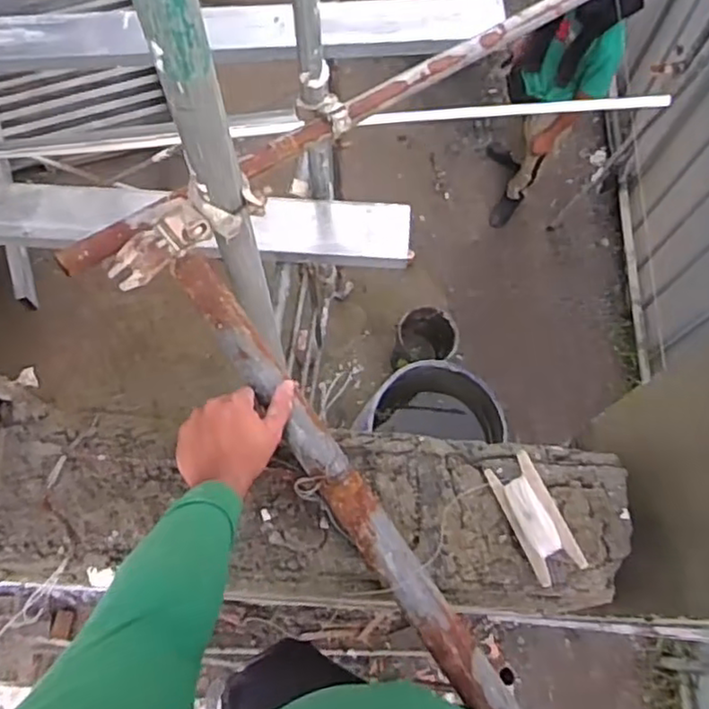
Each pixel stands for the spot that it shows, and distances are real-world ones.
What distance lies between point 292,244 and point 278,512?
0.985 meters

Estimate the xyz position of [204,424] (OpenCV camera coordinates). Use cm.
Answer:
(-16.3, 7.5, 73.2)

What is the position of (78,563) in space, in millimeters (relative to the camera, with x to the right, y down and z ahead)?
(-322, 243, 787)

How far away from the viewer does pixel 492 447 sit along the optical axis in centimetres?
84.5

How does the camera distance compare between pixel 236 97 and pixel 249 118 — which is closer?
pixel 249 118

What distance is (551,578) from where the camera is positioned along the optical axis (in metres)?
0.785

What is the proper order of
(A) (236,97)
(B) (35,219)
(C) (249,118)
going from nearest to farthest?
(B) (35,219), (C) (249,118), (A) (236,97)

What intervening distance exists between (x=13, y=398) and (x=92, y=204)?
0.895m

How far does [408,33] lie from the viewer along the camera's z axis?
1.787 metres

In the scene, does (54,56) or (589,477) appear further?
(54,56)

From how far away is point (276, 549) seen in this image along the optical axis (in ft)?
2.580

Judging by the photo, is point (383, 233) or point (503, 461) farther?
point (383, 233)

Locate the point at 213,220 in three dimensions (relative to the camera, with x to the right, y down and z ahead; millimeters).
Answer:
(-152, -144, 726)

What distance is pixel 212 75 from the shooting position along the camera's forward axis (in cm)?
57.6

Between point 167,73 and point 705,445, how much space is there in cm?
65.2

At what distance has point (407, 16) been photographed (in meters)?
1.774

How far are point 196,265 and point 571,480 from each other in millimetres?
527

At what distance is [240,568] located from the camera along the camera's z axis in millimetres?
784

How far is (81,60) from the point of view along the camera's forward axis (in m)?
1.872

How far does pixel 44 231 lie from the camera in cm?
158.6

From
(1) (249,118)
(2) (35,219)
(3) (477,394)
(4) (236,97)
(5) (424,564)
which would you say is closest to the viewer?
(5) (424,564)

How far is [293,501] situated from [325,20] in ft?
4.839

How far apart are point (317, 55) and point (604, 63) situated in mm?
1771
